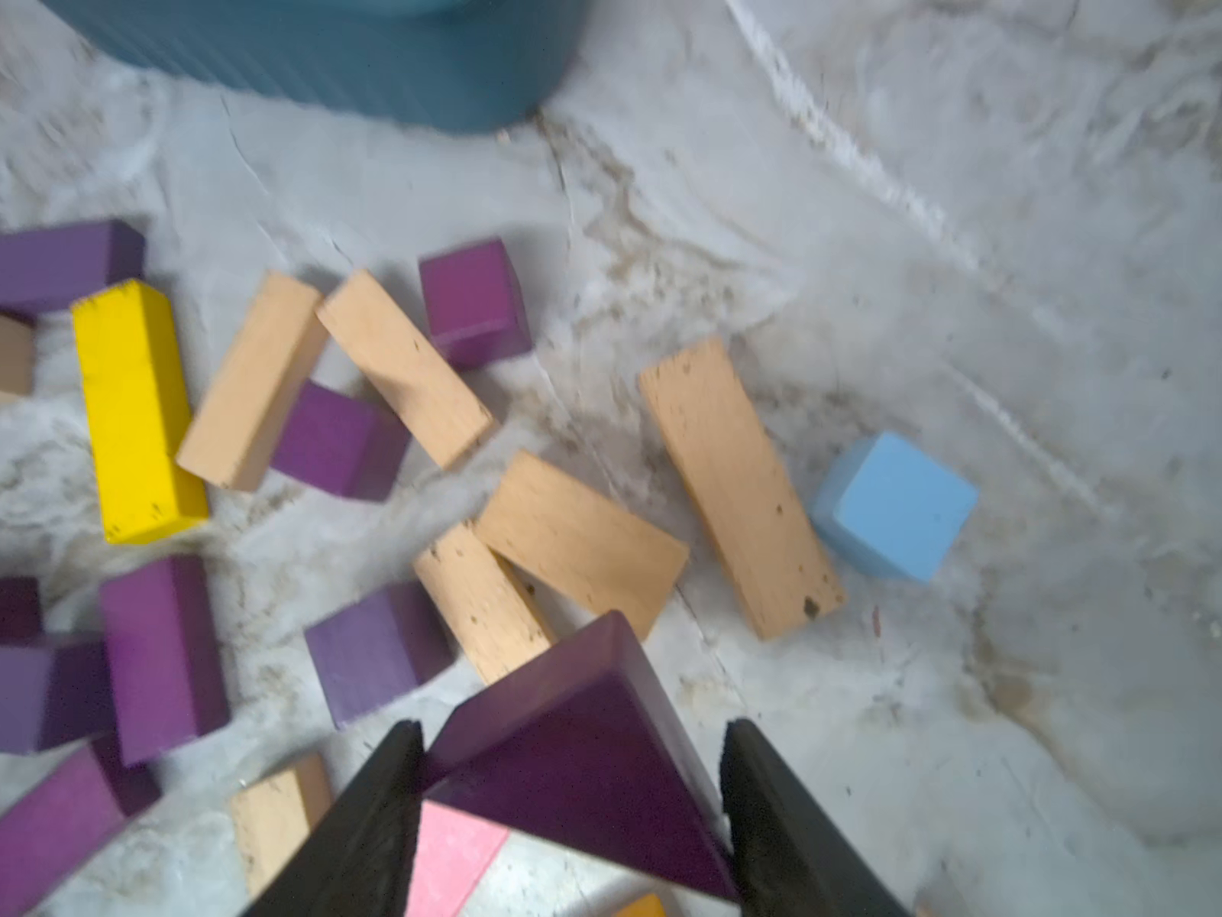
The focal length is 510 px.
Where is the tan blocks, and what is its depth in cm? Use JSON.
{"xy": [583, 541], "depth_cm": 15.2}
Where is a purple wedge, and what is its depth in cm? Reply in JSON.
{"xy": [567, 761], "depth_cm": 8.1}
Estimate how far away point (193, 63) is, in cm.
20.2
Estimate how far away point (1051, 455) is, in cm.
17.0
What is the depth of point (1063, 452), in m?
0.17
